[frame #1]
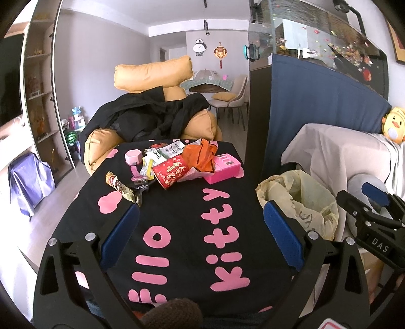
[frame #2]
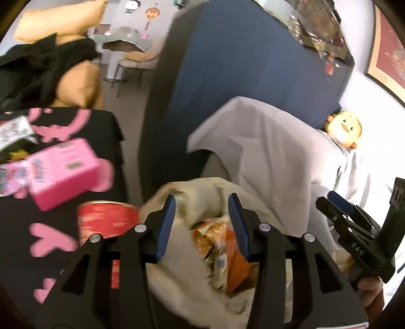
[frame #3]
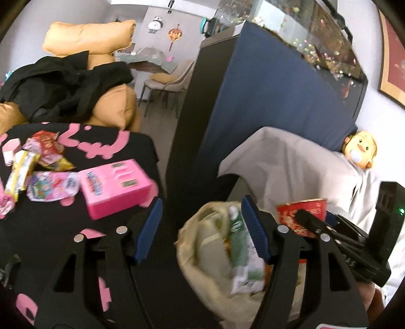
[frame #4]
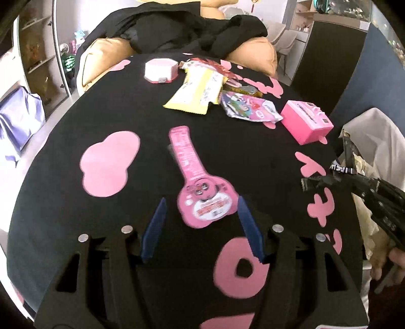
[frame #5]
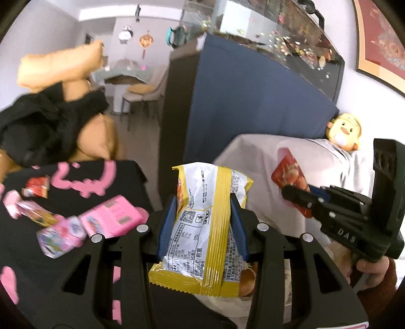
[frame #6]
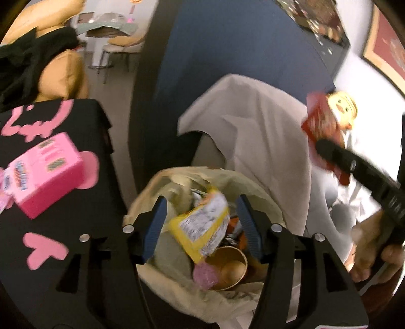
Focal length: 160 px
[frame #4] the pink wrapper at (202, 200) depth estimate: 126 mm
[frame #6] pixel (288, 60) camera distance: 375 mm
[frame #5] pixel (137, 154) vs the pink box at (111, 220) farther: pixel (137, 154)
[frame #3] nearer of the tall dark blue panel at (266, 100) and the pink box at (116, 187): the pink box
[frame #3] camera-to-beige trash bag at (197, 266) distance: 187 mm
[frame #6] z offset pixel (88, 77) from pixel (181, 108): 1109 mm
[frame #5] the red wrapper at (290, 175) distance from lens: 156 mm
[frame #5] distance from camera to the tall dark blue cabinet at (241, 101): 423 mm
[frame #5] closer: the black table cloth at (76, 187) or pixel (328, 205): pixel (328, 205)
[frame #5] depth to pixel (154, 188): 1182 mm
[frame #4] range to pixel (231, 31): 388 mm
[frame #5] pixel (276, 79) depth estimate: 420 mm
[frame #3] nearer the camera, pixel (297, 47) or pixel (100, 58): pixel (297, 47)
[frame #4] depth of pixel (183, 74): 298 mm
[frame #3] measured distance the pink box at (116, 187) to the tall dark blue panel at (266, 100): 431 mm
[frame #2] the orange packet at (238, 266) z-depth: 197 mm
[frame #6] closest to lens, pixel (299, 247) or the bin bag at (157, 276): pixel (299, 247)
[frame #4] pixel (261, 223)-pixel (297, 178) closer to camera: pixel (261, 223)
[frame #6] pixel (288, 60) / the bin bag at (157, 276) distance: 621 mm
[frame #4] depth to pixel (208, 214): 120 mm
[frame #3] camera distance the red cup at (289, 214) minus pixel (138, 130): -350 mm
